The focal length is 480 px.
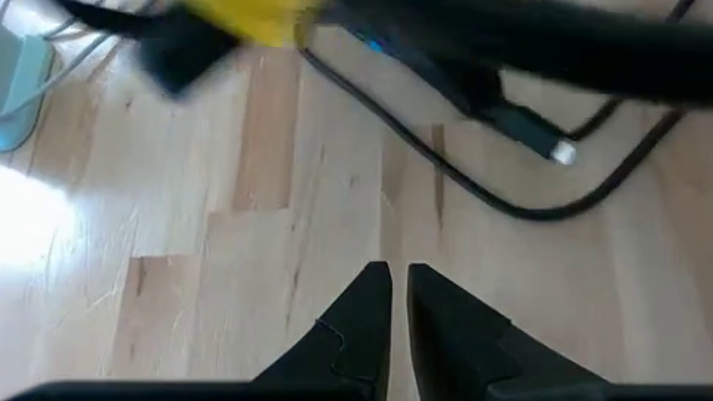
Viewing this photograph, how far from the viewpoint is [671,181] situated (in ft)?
0.57

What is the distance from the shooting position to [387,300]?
0.272 ft

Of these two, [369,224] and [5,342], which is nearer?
[369,224]

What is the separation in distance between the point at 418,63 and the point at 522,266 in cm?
8.5

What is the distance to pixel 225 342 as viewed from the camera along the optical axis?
208mm

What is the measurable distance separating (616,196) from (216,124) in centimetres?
18.9

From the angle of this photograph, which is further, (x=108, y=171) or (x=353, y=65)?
(x=108, y=171)

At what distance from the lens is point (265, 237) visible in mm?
218

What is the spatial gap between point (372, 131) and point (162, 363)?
0.14m

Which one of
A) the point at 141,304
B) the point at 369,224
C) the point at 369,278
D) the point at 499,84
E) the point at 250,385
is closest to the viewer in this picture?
the point at 250,385

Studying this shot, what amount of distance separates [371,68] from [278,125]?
0.175 feet

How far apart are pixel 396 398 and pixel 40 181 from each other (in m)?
0.24

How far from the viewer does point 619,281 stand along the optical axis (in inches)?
6.61

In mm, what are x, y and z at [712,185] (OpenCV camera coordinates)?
(127, -5, 168)

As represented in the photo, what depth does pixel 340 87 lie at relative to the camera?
0.23 m

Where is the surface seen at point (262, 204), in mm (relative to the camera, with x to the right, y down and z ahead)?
(-44, 2, 224)

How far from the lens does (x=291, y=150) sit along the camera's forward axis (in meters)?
0.23

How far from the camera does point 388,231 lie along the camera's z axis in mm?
201

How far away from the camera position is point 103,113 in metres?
0.28

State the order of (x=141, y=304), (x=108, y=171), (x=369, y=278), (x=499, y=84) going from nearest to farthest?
1. (x=369, y=278)
2. (x=499, y=84)
3. (x=141, y=304)
4. (x=108, y=171)

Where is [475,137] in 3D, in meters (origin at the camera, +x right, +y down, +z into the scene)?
(0.050, -0.027, 0.202)

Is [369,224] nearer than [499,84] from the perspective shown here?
No

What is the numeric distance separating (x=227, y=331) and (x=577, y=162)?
0.531ft
